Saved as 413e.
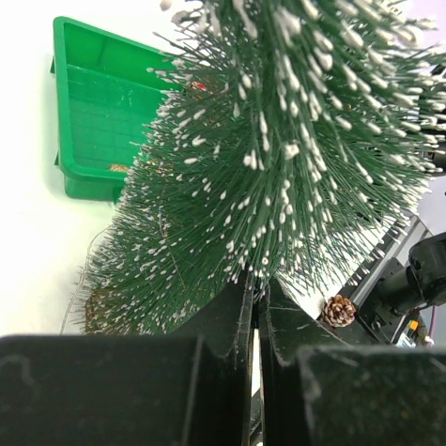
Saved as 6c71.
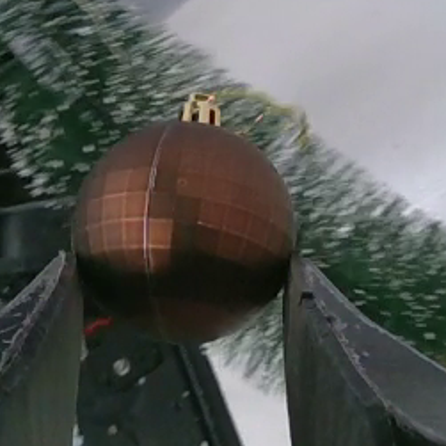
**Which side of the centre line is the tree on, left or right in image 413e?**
right

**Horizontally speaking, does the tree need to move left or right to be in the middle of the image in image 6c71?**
right

